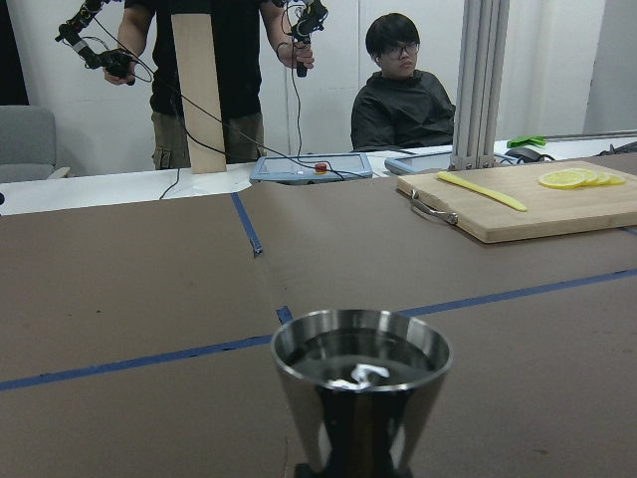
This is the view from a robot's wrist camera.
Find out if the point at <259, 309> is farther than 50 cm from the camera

no

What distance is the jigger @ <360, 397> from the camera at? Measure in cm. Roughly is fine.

16 cm

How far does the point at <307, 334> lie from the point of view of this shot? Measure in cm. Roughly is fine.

21 cm

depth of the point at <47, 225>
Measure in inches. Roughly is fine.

23 in

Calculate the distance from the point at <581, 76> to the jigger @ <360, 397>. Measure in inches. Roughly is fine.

105 in

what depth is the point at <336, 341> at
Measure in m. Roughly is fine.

0.21 m

